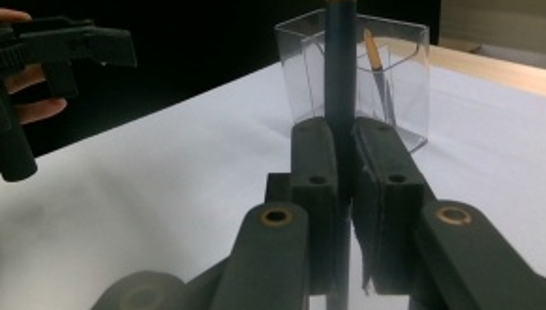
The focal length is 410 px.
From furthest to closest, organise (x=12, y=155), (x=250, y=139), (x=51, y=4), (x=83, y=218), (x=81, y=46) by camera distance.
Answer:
(x=51, y=4), (x=250, y=139), (x=83, y=218), (x=12, y=155), (x=81, y=46)

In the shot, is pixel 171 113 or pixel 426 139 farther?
pixel 171 113

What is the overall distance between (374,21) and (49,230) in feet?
1.02

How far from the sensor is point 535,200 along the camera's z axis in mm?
259

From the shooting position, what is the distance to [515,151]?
303 mm

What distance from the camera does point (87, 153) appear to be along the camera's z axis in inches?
17.53

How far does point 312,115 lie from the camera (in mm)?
369

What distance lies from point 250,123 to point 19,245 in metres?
0.22

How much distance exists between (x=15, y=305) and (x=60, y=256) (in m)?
0.04

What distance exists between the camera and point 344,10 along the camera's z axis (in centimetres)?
7.7

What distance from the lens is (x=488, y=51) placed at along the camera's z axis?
1.50m

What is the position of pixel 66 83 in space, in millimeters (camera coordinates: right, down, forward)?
(-150, -53, 305)

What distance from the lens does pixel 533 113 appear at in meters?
0.34

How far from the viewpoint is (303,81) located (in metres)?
0.35

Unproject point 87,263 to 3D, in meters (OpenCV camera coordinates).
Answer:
(-0.130, 0.076, 0.303)

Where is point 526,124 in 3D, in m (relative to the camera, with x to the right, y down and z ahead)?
(0.213, -0.025, 0.326)

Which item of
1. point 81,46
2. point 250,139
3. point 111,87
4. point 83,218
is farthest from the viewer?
point 111,87

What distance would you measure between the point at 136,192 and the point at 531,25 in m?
1.53

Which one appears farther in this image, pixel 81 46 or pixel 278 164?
pixel 278 164

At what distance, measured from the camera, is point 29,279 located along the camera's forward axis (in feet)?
0.99

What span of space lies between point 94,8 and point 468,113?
0.64 metres

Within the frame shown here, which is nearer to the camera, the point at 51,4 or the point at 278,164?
the point at 278,164

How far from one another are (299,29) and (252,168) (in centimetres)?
13.2
